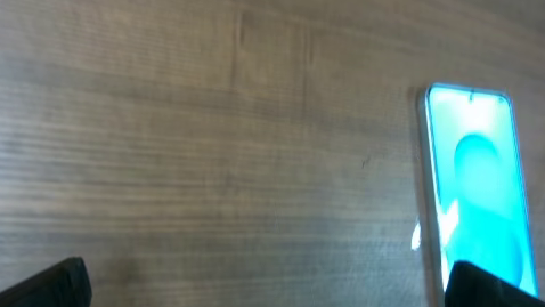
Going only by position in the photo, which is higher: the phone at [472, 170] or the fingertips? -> The phone at [472, 170] is higher in the photo.
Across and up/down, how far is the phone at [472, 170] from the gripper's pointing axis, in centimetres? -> Move the gripper 11.1cm to the right and 2.9cm down.
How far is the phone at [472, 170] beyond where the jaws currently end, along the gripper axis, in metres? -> I'd say 0.107m.
